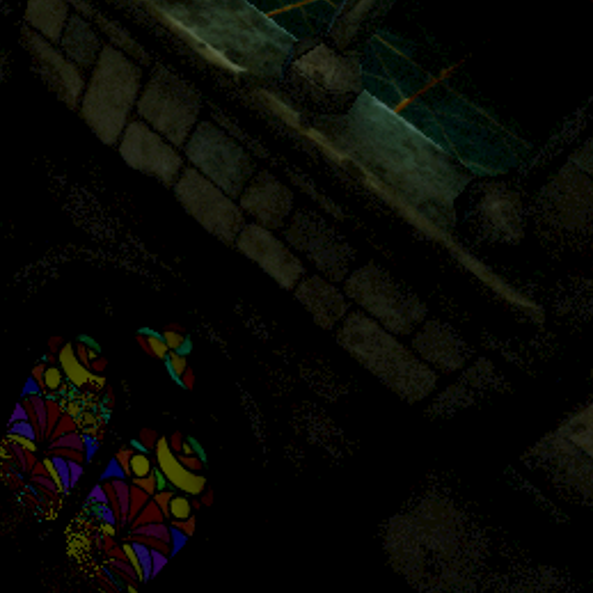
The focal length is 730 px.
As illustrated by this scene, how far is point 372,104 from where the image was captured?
3451 mm

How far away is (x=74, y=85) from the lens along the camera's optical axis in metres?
3.76

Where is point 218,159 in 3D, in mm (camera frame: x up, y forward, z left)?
(699, 3548, 404)

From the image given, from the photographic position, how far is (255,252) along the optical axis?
3722 millimetres

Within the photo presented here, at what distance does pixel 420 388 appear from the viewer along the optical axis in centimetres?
363

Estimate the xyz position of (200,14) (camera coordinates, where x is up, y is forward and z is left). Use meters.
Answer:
(1.33, 3.25, 0.46)

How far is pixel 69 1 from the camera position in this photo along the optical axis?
349 cm

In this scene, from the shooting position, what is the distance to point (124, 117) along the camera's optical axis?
371 cm

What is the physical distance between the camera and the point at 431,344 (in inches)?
137

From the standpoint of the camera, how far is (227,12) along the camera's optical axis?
3.38m

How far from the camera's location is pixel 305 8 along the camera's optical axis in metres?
6.18
